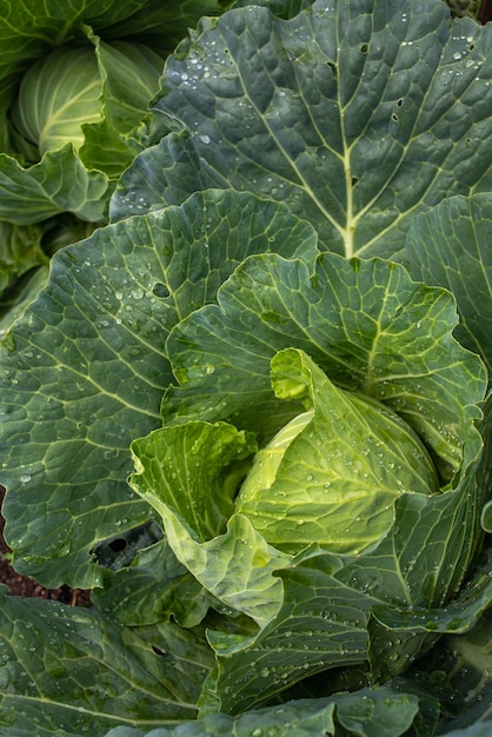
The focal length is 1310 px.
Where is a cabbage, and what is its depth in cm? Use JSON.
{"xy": [334, 475], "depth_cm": 107.8}
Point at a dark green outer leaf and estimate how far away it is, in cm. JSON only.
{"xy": [305, 718], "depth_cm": 99.4}
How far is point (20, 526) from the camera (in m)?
1.242
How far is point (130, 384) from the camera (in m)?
1.239
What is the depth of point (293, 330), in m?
1.152
